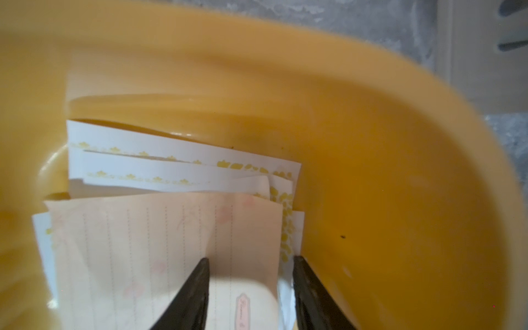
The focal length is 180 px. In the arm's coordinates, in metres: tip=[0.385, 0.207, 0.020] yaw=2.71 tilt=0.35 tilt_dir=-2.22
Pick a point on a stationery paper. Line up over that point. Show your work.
Stationery paper: at (120, 259)
Where the gripper would land: (254, 267)
Error right in the image ≈ -0.062 m
Error up in the image ≈ 0.011 m
Image right, in the arm's axes = (cos(yaw), sin(yaw)) = (cos(2.71), sin(2.71)) = (-0.908, 0.418)
Image up, in the arm's axes = (-sin(yaw), cos(yaw)) = (-0.418, -0.908)
Move = error right * image right + error up * image up = -0.062 * (-0.908, 0.418) + 0.011 * (-0.418, -0.908) = (0.052, -0.036) m
New position = tip + move = (0.385, 0.207) + (0.052, -0.036) = (0.437, 0.171) m
Distance to move = sqrt(0.052^2 + (-0.036)^2) = 0.063 m
Already lined up (within 0.02 m)? 0.063 >= 0.02, so no
